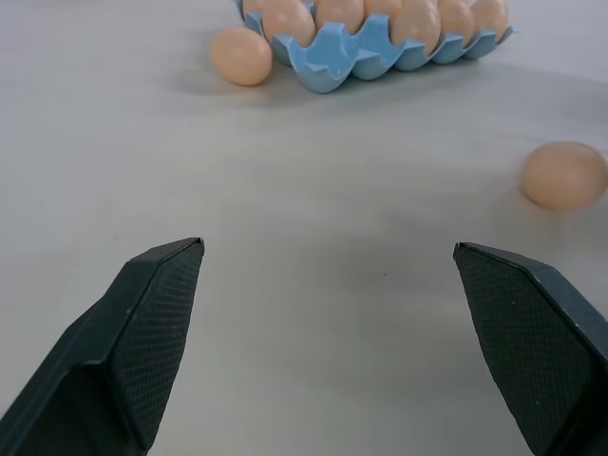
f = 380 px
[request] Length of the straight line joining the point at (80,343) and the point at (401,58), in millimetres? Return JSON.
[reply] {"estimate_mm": 308}
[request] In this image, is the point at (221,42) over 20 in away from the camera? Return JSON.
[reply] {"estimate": false}
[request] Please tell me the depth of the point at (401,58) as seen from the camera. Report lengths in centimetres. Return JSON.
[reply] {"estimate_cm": 29.9}
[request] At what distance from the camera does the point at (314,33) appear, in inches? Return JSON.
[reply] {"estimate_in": 11.5}
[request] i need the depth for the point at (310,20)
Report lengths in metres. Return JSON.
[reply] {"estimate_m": 0.285}
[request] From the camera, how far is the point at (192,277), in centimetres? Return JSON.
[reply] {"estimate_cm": 9.5}
